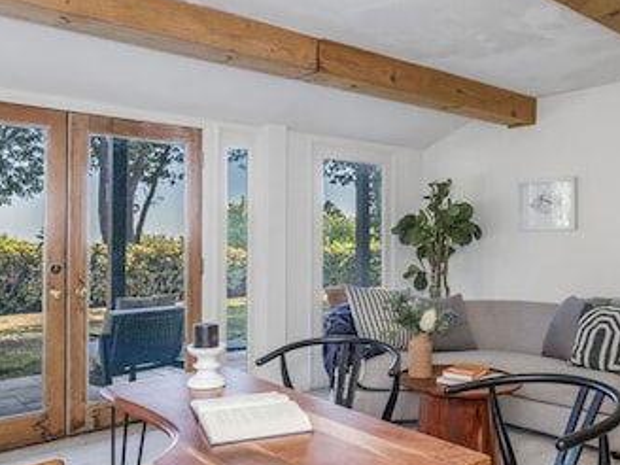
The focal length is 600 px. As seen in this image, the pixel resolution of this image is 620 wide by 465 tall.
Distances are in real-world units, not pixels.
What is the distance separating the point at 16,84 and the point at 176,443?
2825 mm

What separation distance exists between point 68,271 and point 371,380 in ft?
6.74

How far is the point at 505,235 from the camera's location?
506 cm

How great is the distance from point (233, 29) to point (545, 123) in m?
2.86

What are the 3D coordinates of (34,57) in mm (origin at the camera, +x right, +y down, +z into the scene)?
(-1506, -967, 3483)

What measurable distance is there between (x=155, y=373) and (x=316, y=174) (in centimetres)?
203

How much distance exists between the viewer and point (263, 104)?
4486 mm

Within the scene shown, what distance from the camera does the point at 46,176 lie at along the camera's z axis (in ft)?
12.6

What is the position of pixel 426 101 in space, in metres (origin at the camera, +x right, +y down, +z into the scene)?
(0.82, -0.91, 4.15)

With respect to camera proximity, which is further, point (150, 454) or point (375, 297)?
point (375, 297)

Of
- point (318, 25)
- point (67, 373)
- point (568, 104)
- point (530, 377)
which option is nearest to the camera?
point (530, 377)

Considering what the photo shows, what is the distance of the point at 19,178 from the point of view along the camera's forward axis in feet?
12.3

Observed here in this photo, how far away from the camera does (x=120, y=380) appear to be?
4.09 meters

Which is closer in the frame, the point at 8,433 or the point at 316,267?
the point at 8,433

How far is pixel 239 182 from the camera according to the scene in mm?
4734

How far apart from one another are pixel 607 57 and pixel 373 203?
240 cm

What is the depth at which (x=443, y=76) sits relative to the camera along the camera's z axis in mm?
4110

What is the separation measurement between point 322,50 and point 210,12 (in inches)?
28.3

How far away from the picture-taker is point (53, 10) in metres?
2.61

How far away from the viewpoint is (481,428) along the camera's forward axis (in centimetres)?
295

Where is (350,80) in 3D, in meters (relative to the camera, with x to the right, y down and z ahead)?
(0.26, -0.92, 3.66)

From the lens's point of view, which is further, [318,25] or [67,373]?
[67,373]

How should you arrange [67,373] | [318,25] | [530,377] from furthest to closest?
[67,373] → [318,25] → [530,377]
